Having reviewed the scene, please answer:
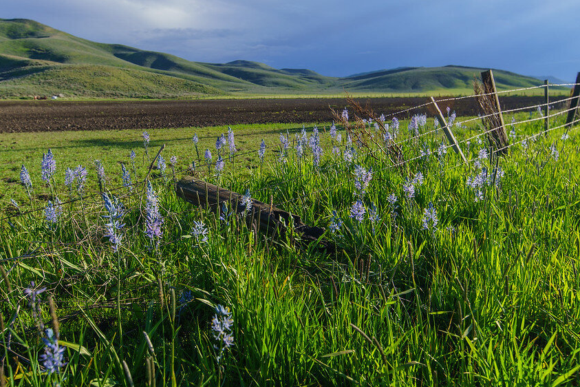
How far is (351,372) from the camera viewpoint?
1918 mm

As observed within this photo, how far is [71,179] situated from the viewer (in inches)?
158

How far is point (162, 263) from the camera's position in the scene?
257 cm

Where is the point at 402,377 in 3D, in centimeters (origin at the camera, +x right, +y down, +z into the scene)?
(49, 80, 178)

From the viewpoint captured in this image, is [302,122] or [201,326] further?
[302,122]

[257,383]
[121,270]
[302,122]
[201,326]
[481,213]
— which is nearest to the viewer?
[257,383]

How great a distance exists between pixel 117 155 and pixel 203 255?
25.6 ft

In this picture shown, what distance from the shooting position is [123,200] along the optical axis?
4871 mm

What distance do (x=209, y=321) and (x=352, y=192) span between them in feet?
8.30

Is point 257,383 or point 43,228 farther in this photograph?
point 43,228

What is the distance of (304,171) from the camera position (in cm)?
522

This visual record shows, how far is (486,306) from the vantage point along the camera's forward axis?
2341mm

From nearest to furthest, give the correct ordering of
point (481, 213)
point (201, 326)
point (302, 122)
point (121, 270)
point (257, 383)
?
point (257, 383) → point (201, 326) → point (121, 270) → point (481, 213) → point (302, 122)

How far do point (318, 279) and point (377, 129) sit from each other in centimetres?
445

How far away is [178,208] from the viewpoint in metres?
4.30

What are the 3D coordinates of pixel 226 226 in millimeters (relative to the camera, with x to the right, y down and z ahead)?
(-579, 299, 3538)

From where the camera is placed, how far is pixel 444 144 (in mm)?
6090

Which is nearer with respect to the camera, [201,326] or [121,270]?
[201,326]

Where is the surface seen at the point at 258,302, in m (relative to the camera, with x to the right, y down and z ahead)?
(-0.19, 0.63, 2.30)

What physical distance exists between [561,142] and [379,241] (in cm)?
557

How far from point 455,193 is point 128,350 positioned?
12.7ft

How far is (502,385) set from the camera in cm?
185

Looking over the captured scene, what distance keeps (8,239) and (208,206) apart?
1837 millimetres
